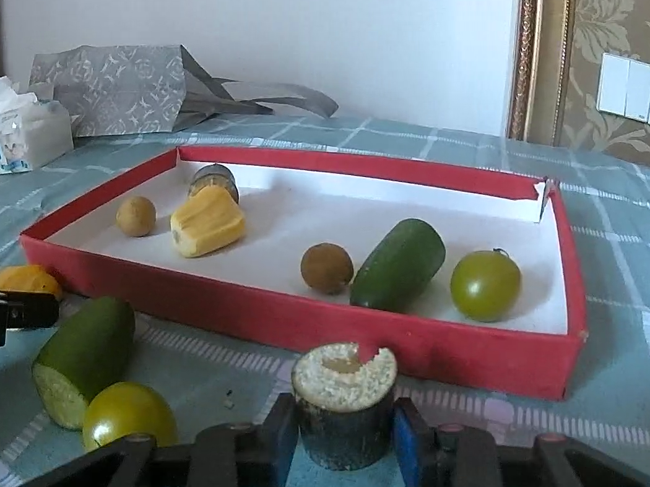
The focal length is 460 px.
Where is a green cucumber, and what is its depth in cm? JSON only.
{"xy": [394, 275], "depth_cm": 21.2}
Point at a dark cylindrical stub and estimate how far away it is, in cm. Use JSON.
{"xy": [343, 395], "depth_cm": 13.0}
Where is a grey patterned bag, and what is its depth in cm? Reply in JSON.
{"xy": [122, 88], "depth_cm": 52.3}
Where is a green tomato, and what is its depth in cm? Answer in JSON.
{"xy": [483, 278], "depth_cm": 21.0}
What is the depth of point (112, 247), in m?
0.289
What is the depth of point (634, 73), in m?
0.521
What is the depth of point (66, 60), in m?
0.516
